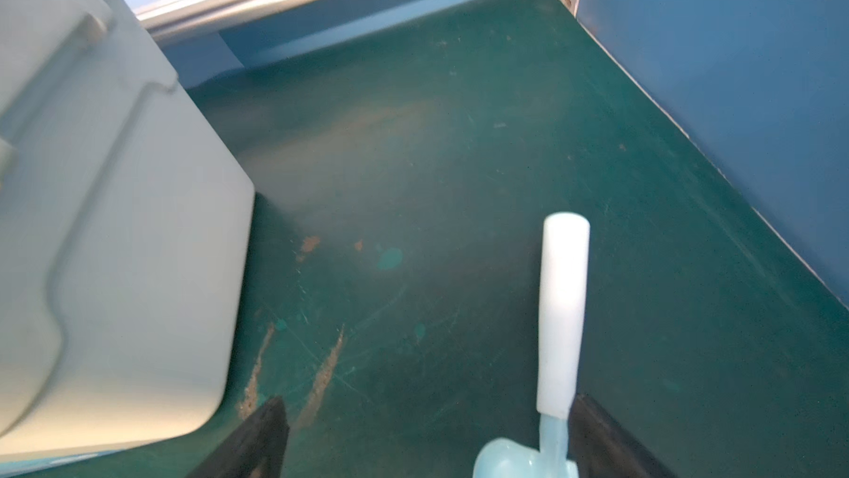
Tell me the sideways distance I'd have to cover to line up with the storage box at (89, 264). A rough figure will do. My estimate is 0.14 m to the left.
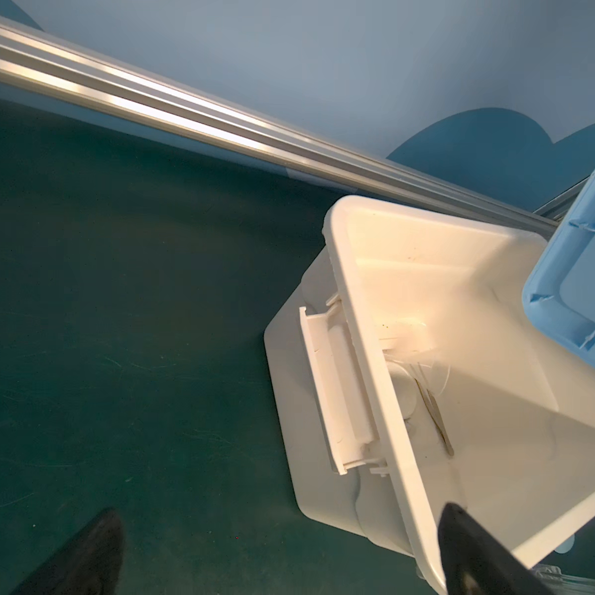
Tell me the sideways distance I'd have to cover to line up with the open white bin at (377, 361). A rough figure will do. My estimate is 0.06 m to the right.
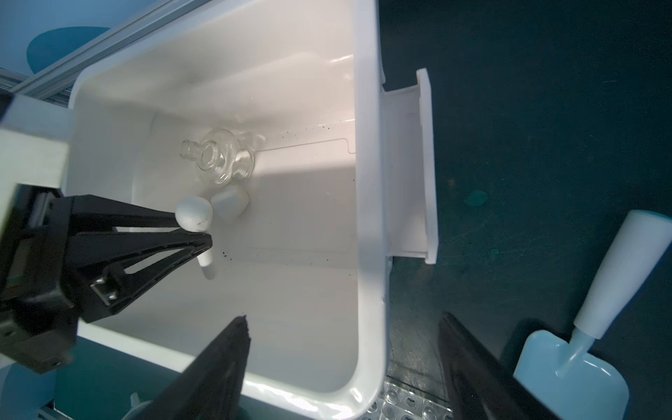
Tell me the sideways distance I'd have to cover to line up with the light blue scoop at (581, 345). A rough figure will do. My estimate is 0.21 m to the right.
